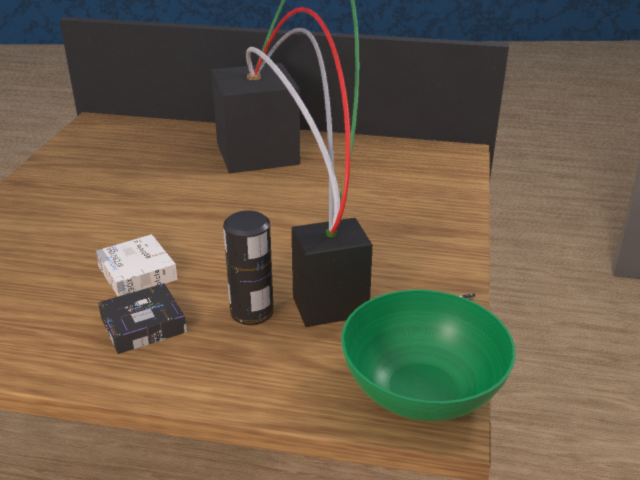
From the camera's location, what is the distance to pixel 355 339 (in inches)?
31.63

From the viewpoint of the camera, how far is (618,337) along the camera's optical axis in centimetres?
183.6

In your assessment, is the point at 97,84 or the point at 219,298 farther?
the point at 97,84

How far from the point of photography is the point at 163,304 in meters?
0.88

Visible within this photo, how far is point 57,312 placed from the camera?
2.989 feet

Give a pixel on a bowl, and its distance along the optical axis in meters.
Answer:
(427, 353), 0.837 meters

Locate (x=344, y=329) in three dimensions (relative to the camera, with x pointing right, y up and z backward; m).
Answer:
(0.026, -0.094, -0.779)

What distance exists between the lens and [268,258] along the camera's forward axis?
85.1 cm

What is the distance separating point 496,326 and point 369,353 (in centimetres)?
14.0

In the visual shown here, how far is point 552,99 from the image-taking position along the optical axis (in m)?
3.15

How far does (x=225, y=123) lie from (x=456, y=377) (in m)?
0.58

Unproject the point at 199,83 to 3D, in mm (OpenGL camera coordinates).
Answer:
(-221, 287, -1359)

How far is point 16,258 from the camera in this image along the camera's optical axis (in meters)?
1.01

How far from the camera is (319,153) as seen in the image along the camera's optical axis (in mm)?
1287

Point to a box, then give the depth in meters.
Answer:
(136, 265), 0.951 meters

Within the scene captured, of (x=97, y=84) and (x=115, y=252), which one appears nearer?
(x=115, y=252)

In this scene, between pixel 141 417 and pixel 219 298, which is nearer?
pixel 141 417

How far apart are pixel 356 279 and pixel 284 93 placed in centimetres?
42.5

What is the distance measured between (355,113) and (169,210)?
1.244 ft
